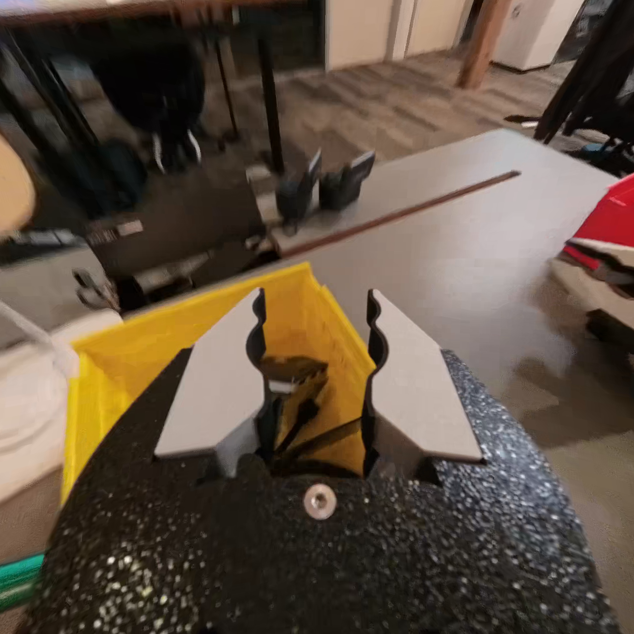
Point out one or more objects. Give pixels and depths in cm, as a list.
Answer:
- smooth grey table [463, 274]: 39.7 cm
- red bin [614, 219]: 35.1 cm
- yellow bin [177, 329]: 25.3 cm

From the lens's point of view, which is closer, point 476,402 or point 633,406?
point 476,402

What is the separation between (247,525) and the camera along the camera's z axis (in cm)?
4.6

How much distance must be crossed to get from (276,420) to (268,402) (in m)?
0.183

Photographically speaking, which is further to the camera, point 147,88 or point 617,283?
point 147,88

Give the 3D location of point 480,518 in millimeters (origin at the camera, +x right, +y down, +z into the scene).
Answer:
(30, 36, 48)

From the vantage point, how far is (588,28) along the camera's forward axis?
11.047ft

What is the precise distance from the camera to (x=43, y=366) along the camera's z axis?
0.303m

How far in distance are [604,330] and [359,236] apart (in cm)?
31.7

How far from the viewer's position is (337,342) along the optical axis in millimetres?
254

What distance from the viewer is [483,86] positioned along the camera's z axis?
2935mm

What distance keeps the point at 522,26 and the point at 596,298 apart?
4.706 m

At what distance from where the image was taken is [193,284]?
1.356ft

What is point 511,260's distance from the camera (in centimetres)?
41.3

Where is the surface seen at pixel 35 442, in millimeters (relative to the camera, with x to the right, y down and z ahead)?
(-276, 123, 262)

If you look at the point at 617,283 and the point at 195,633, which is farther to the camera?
the point at 617,283

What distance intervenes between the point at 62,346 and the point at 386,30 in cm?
484.4

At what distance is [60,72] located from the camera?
7.919 ft
